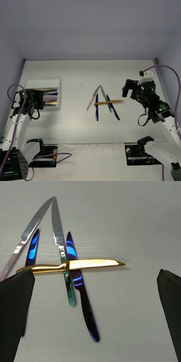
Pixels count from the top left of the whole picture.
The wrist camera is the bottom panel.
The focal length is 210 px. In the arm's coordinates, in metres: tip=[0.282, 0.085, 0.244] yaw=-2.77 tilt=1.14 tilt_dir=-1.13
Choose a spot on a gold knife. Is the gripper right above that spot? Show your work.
Gold knife: pixel (69, 265)
Where the gripper would land: (116, 293)
Error right in the image ≈ -0.088 m
Error up in the image ≈ 0.053 m
Image right, in the arm's axes = (cos(yaw), sin(yaw)) = (cos(-2.77), sin(-2.77)) = (-0.932, -0.363)
Image up, in the arm's axes = (-sin(yaw), cos(yaw)) = (0.363, -0.932)
Move = error right · image right + error up · image up = -0.088 · (-0.932, -0.363) + 0.053 · (0.363, -0.932) = (0.101, -0.017) m
Goal = tip + move = (0.282, 0.085) + (0.101, -0.017) = (0.383, 0.068) m
Distance to move = √(0.101² + (-0.017)²) = 0.102 m
Lined up (within 0.02 m)? 0.102 ≥ 0.02, so no
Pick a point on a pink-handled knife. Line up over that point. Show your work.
Pink-handled knife: pixel (14, 257)
Where the gripper would land: (116, 293)
Error right in the image ≈ -0.208 m
Error up in the image ≈ 0.074 m
Image right, in the arm's axes = (cos(yaw), sin(yaw)) = (cos(-2.77), sin(-2.77)) = (-0.932, -0.363)
Image up, in the arm's axes = (-sin(yaw), cos(yaw)) = (0.363, -0.932)
Move = error right · image right + error up · image up = -0.208 · (-0.932, -0.363) + 0.074 · (0.363, -0.932) = (0.221, 0.007) m
Goal = tip + move = (0.282, 0.085) + (0.221, 0.007) = (0.503, 0.092) m
Distance to move = √(0.221² + 0.007²) = 0.221 m
Lined up before moving (within 0.02 m)? 0.221 ≥ 0.02, so no
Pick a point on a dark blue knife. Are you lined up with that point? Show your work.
Dark blue knife: pixel (83, 293)
Where the gripper would land: (116, 293)
Error right in the image ≈ -0.061 m
Error up in the image ≈ -0.001 m
Image right, in the arm's axes = (cos(yaw), sin(yaw)) = (cos(-2.77), sin(-2.77)) = (-0.932, -0.363)
Image up, in the arm's axes = (-sin(yaw), cos(yaw)) = (0.363, -0.932)
Move = error right · image right + error up · image up = -0.061 · (-0.932, -0.363) + (-0.001) · (0.363, -0.932) = (0.056, 0.023) m
Goal = tip + move = (0.282, 0.085) + (0.056, 0.023) = (0.338, 0.108) m
Distance to move = √(0.056² + 0.023²) = 0.061 m
Lined up (within 0.02 m)? 0.061 ≥ 0.02, so no
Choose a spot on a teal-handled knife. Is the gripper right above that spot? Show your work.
Teal-handled knife: pixel (62, 251)
Where the gripper would land: (116, 293)
Error right in the image ≈ -0.105 m
Error up in the image ≈ 0.082 m
Image right, in the arm's axes = (cos(yaw), sin(yaw)) = (cos(-2.77), sin(-2.77)) = (-0.932, -0.363)
Image up, in the arm's axes = (-sin(yaw), cos(yaw)) = (0.363, -0.932)
Move = error right · image right + error up · image up = -0.105 · (-0.932, -0.363) + 0.082 · (0.363, -0.932) = (0.128, -0.038) m
Goal = tip + move = (0.282, 0.085) + (0.128, -0.038) = (0.410, 0.047) m
Distance to move = √(0.128² + (-0.038)²) = 0.134 m
Lined up (within 0.02 m)? 0.134 ≥ 0.02, so no
